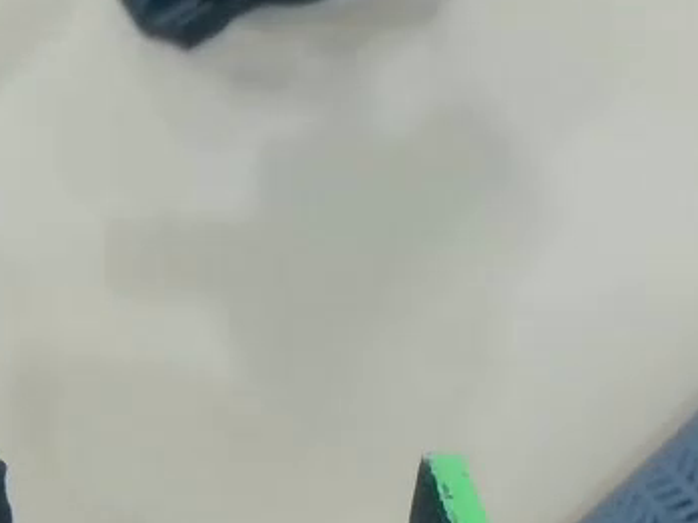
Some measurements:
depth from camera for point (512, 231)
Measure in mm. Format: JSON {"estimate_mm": 318}
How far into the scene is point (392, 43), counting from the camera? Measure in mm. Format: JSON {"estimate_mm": 301}
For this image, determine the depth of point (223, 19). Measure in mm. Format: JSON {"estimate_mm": 275}
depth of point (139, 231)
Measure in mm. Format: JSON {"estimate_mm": 310}
